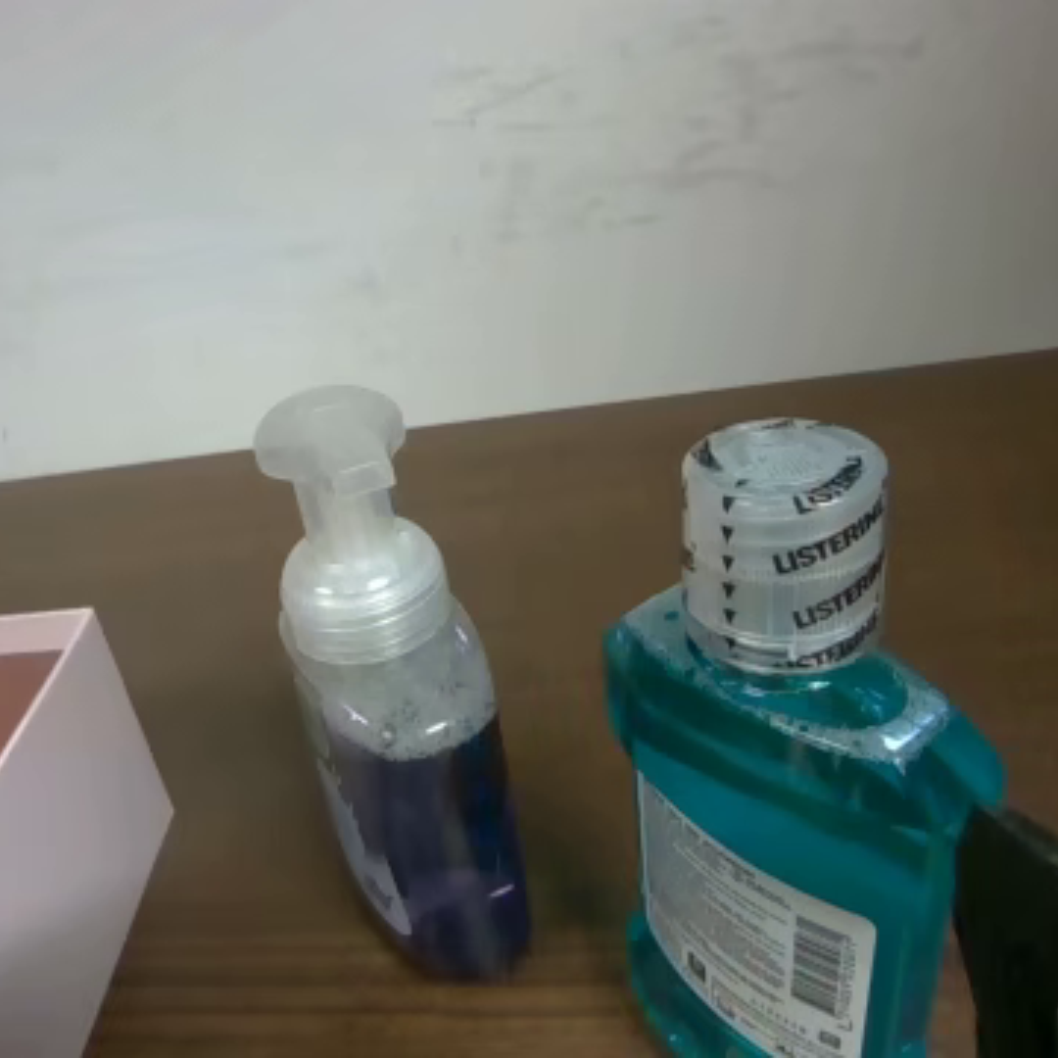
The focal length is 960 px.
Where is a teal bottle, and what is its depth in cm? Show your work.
Pixel: (815, 765)
Edge pixels: (630, 756), (973, 728)
Size in the image = √((973 - 630)² + (756 - 728)²) = 344 px
True size ≈ 6.1 cm
Depth = focal length × true size / size in the image = 960 × 6.1 / 344 = 17.0 cm
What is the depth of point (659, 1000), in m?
0.224
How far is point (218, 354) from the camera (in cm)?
62.0
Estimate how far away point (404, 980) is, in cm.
28.0
